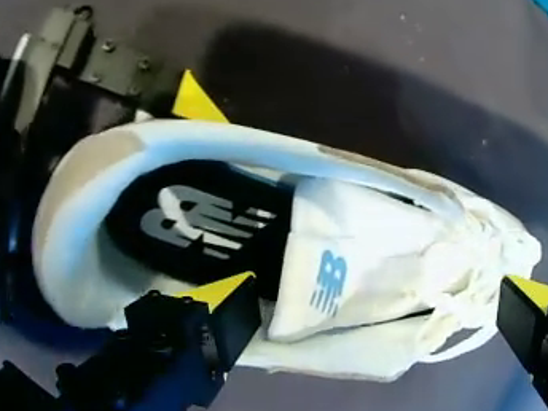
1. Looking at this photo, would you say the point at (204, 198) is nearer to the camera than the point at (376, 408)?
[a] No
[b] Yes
[b]
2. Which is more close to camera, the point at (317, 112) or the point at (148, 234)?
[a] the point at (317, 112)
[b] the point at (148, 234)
[b]
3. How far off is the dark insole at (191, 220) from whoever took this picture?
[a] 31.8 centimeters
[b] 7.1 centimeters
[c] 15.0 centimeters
[c]
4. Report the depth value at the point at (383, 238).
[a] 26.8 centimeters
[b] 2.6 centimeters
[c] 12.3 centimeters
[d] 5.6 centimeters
[c]
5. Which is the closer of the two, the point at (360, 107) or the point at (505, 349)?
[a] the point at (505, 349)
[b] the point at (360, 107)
[b]
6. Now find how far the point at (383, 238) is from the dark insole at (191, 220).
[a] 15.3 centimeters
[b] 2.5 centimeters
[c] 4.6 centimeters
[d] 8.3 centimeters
[d]
